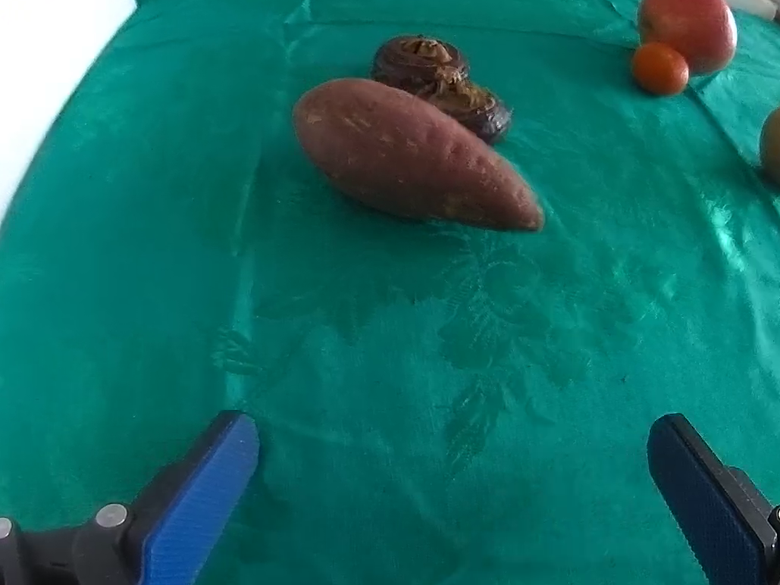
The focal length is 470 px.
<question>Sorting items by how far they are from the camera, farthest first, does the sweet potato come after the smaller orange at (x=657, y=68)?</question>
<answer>yes</answer>
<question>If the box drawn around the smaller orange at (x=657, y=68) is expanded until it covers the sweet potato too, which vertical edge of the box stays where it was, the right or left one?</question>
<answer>right</answer>
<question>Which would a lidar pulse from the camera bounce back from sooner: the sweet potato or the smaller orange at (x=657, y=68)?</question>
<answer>the sweet potato</answer>
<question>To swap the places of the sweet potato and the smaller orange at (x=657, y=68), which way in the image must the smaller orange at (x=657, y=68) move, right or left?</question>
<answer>left</answer>
